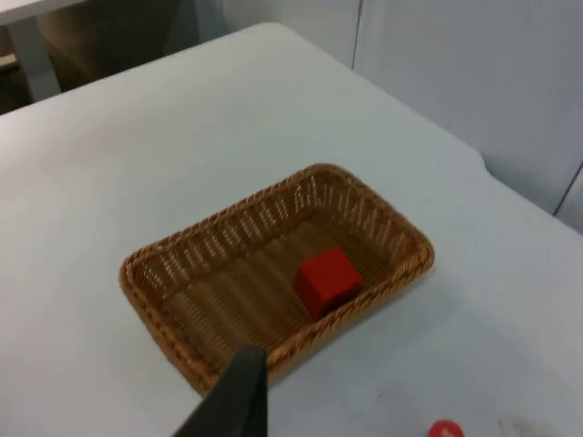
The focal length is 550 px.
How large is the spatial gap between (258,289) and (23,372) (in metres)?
0.25

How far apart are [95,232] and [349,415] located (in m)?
0.37

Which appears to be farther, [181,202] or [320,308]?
[181,202]

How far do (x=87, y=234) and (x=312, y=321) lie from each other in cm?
29.4

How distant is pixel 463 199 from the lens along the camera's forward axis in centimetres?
74.1

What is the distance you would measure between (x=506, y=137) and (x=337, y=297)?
0.38 meters

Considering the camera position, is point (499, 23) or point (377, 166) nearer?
point (499, 23)

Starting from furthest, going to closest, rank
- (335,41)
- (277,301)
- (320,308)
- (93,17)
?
(93,17)
(335,41)
(277,301)
(320,308)

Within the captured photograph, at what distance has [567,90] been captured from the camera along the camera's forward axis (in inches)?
25.88

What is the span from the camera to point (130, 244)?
66.2cm

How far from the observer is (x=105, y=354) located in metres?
0.56

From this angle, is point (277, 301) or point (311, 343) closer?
point (311, 343)

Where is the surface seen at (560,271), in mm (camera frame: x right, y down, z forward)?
(321, 45, 665)

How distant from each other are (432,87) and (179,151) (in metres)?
0.38

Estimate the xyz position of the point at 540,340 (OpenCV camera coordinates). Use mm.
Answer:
(268, 114, 599)

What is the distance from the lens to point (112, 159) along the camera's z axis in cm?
76.1

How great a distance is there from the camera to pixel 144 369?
1.820 ft

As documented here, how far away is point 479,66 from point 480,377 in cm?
40.9

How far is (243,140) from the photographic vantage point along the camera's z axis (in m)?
0.80

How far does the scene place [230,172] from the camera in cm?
75.5

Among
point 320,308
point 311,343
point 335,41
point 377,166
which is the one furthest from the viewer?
point 335,41

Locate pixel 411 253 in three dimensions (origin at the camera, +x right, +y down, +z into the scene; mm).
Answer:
(133, 22, 611)

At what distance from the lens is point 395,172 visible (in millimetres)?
772
